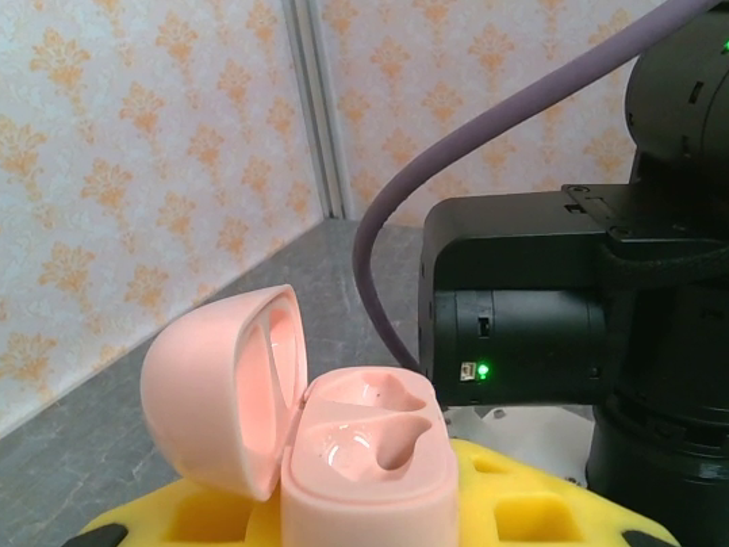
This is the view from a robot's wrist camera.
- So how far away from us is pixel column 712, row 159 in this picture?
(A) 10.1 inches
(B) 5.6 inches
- B
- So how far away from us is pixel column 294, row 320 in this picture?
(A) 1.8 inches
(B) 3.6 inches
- B
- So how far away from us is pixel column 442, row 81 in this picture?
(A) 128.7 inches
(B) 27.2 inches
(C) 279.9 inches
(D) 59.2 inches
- B
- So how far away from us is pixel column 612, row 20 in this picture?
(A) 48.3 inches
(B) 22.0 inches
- B
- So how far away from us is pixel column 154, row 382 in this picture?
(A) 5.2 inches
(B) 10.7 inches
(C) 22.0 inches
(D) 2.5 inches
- D
